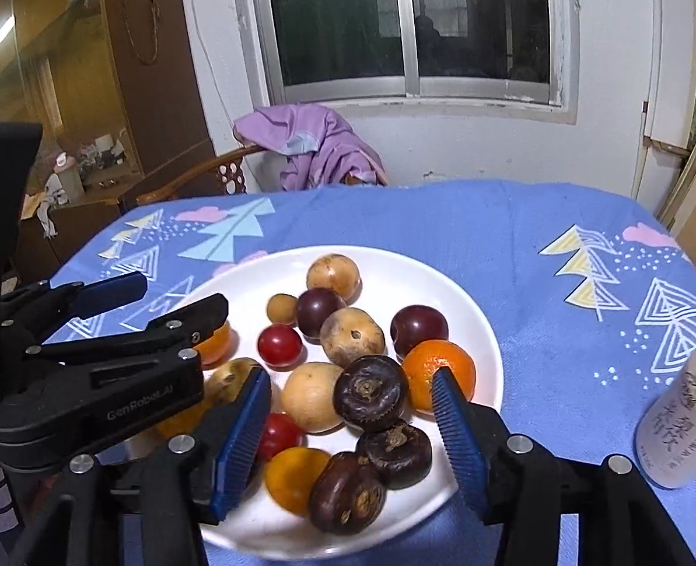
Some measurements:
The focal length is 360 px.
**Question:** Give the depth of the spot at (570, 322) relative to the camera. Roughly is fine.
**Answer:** 26 centimetres

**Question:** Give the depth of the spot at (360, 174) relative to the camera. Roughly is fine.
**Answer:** 76 centimetres

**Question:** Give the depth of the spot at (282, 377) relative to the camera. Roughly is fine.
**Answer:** 25 centimetres

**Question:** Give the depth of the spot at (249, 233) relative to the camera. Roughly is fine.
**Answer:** 43 centimetres

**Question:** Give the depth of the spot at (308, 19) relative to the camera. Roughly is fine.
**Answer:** 110 centimetres

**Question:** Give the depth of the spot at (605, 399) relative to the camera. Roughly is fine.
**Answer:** 20 centimetres

